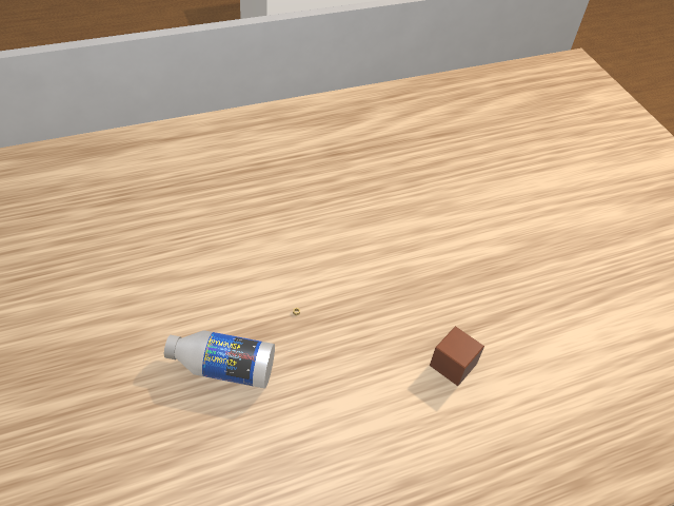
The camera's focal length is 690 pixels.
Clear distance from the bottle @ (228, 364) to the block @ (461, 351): 21 cm
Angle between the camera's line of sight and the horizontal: 49 deg
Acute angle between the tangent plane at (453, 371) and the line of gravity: 0 deg
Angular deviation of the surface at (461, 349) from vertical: 90 deg
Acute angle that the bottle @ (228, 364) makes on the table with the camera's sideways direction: 10 deg
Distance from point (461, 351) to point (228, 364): 30 cm
